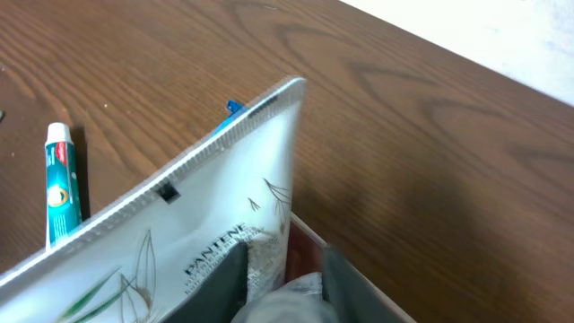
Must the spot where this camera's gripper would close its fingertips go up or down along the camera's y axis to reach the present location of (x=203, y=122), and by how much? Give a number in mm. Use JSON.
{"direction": "up", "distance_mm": 75}

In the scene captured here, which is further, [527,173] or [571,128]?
[571,128]

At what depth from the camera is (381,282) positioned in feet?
0.798

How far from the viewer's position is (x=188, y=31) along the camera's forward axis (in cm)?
36.5

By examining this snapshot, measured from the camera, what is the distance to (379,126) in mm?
313

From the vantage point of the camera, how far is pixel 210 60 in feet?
1.132

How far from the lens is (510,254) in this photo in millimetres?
258

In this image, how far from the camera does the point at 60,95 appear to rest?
1.031 ft

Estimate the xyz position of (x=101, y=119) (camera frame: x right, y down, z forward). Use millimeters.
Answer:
(-191, -42, 303)

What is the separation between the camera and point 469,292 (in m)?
0.242

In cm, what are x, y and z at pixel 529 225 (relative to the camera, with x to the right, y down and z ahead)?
(23.0, 6.2, 27.1)

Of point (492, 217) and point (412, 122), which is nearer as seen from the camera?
point (492, 217)

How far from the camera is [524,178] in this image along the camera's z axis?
0.292 m

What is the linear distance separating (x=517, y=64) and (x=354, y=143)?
0.730 feet

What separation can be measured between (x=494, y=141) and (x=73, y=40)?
502 mm

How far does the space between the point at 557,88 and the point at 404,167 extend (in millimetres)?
216

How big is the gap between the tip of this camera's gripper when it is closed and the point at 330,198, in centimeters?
18.5

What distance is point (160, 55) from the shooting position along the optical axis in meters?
0.346

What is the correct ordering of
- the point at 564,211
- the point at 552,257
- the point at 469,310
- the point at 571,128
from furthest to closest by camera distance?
the point at 571,128
the point at 564,211
the point at 552,257
the point at 469,310

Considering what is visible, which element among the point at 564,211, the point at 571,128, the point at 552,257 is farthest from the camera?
the point at 571,128

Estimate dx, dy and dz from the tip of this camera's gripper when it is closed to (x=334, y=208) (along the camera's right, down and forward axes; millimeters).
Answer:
(47, 10, 176)

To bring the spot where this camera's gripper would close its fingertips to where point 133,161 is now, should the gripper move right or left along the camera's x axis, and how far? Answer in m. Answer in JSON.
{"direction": "left", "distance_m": 0.148}

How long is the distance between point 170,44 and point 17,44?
0.180 meters

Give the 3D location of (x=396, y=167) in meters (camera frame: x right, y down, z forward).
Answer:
(0.113, 0.007, 0.292)

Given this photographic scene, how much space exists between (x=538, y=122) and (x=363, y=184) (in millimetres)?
223

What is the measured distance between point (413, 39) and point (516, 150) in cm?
17.9

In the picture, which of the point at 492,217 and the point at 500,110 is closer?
the point at 492,217
